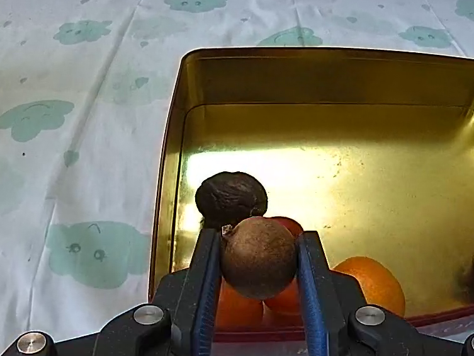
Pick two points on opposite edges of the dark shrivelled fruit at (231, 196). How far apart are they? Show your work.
Actual size ≈ 3.6 cm
Opposite edges: (198, 209), (262, 185)
Size in pixels = √((262 − 198)² + (209 − 185)²) = 68 px
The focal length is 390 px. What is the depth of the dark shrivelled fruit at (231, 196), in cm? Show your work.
Depth = focal length × actual size / size in pixels = 390 × 3.6 / 68 = 20.6 cm
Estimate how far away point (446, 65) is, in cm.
25.9
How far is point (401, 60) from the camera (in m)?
0.257
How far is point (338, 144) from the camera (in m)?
0.259
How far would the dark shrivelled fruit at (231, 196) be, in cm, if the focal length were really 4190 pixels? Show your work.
Depth = focal length × actual size / size in pixels = 4190 × 3.6 / 68 = 221.8 cm
